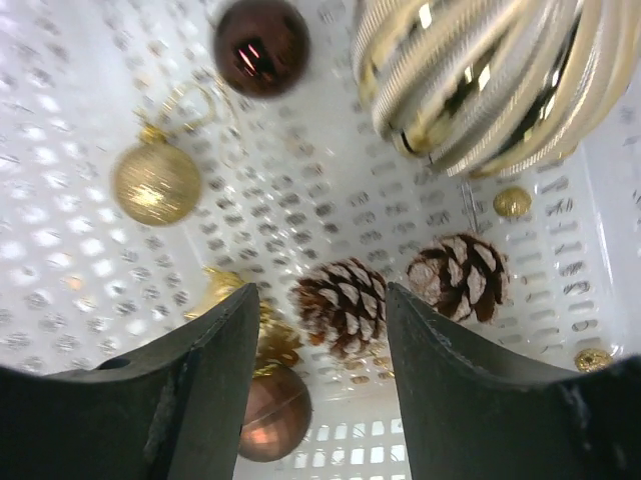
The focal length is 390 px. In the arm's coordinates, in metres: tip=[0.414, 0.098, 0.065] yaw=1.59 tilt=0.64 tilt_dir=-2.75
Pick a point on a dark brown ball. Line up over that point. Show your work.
Dark brown ball: pixel (261, 39)
Spot straight below the gripper: (345, 258)
Error right in the picture ≈ -0.024 m
Error up in the picture ≈ 0.092 m
Picture right, in the arm's axes = (cos(yaw), sin(yaw)) = (cos(1.59), sin(1.59)) = (-0.019, 1.000)
Picture up, in the arm's axes = (-sin(yaw), cos(yaw)) = (-1.000, -0.019)
Move = error right · picture right + error up · picture up = -0.024 · (-0.019, 1.000) + 0.092 · (-1.000, -0.019) = (-0.092, -0.026) m
Goal = tip + move = (0.414, 0.098) + (-0.092, -0.026) = (0.322, 0.072) m
Distance to move = √((-0.092)² + (-0.026)²) = 0.096 m
Lined up before the move (within 0.02 m)? 0.096 ≥ 0.02, so no
